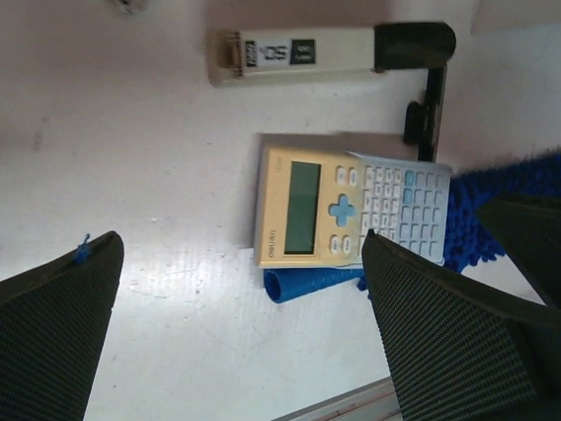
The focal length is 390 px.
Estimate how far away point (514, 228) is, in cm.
23.3
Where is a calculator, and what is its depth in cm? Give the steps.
Pixel: (321, 200)
Edge pixels: (347, 267), (357, 153)
Span in the image = sqrt((357 - 347)^2 + (267 - 153)^2) = 114 px
Physical span ≈ 7.9 cm
Depth = focal length * physical span / span in the image = 390 * 7.9 / 114 = 27.0 cm
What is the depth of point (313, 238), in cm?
25.8
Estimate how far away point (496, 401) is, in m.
0.070
